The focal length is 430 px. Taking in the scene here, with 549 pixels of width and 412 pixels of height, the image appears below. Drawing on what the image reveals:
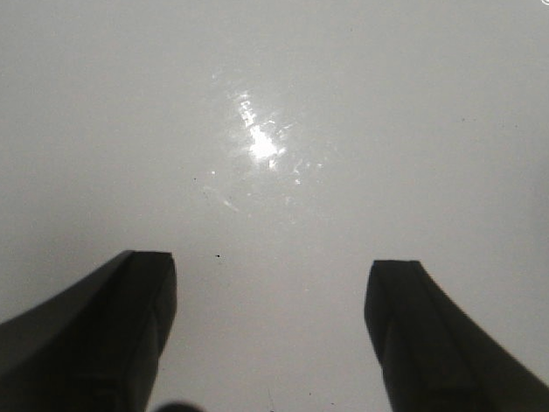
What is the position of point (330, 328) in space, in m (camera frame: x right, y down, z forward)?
(0.040, 0.087, 0.310)

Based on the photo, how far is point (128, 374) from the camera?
7.6 centimetres

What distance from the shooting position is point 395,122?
368 mm

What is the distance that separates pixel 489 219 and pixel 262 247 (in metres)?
0.175

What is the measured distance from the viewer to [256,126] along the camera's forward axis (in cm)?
37.6

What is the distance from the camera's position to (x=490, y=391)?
69 millimetres

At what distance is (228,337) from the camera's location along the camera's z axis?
1.027 ft

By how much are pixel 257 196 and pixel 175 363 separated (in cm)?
13.7

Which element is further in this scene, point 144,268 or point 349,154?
point 349,154

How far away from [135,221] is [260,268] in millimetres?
110

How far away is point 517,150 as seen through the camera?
351mm

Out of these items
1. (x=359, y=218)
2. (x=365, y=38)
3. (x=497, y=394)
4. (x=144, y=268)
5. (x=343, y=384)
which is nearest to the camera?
(x=497, y=394)

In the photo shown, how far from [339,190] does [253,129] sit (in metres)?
0.094

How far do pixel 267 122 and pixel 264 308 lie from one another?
0.160 m

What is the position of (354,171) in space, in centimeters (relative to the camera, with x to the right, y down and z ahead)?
(6.6, -2.8, 35.4)

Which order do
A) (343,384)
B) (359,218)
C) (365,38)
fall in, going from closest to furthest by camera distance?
(343,384)
(359,218)
(365,38)

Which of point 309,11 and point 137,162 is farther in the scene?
point 309,11

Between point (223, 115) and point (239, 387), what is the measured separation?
222 millimetres

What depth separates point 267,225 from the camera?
34.2 cm

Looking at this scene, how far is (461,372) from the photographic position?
0.240ft

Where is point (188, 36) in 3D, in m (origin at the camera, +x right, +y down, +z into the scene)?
(-0.085, -0.168, 0.420)

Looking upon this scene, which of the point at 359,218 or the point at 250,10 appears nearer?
the point at 359,218

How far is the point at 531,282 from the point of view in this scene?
1.027 feet
